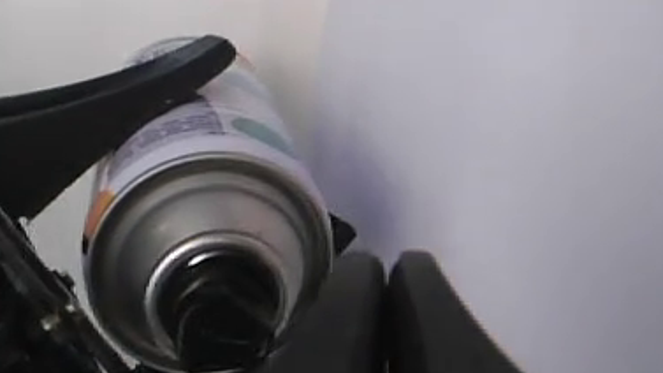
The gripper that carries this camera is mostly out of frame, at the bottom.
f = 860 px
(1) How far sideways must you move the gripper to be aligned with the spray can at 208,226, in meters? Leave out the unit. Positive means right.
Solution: -0.039
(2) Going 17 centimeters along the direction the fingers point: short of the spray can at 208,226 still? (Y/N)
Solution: N.
